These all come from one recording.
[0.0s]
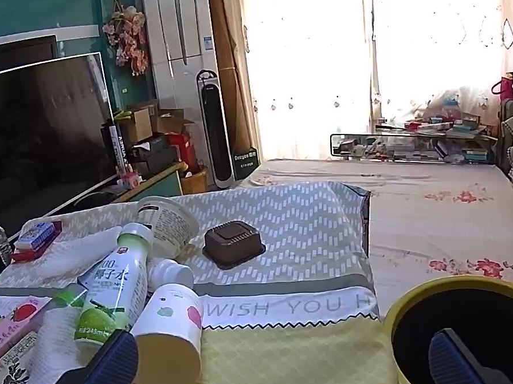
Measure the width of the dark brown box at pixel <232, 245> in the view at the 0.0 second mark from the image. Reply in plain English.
The true width of the dark brown box at pixel <232, 245> in the view at the 0.0 second mark is 7.5 cm.
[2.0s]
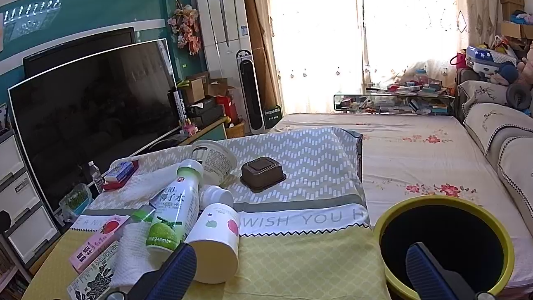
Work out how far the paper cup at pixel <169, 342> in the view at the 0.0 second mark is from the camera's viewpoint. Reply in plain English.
The paper cup at pixel <169, 342> in the view at the 0.0 second mark has a depth from the camera of 24.4 cm.
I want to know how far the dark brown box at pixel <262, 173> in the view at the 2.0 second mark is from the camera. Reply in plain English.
The z-distance from the camera to the dark brown box at pixel <262, 173> in the view at the 2.0 second mark is 42.0 cm.
